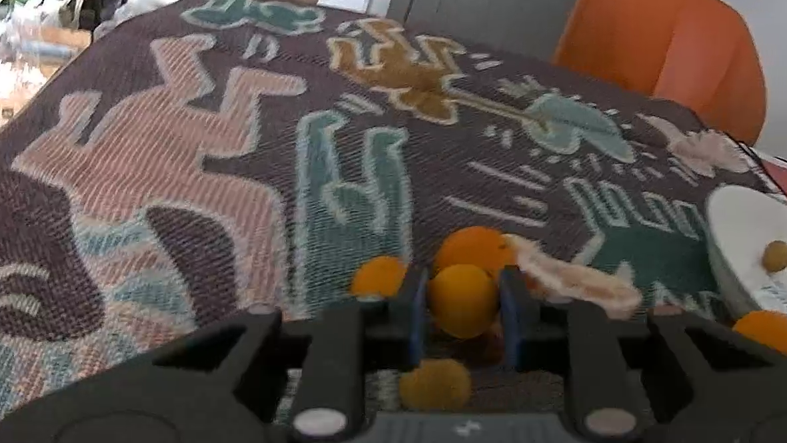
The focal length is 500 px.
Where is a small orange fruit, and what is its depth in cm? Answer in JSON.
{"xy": [463, 296], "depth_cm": 13.3}
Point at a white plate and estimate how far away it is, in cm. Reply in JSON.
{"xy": [744, 218], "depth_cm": 36.4}
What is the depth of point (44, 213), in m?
0.168
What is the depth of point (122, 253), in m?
0.177
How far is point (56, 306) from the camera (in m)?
0.142
